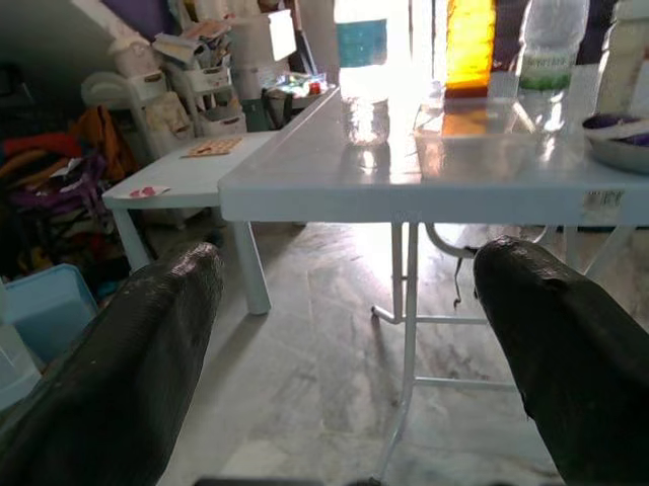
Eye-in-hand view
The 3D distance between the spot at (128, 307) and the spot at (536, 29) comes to 0.564 m.
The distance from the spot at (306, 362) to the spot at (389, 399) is 0.266 m.
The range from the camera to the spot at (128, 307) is 0.066 m.
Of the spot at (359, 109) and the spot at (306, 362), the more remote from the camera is the spot at (306, 362).
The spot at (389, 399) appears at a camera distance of 1.069 m.
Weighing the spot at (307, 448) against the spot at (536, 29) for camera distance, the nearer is the spot at (536, 29).
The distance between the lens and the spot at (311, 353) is 1.236 m.
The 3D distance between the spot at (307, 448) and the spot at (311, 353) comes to 0.303 m.
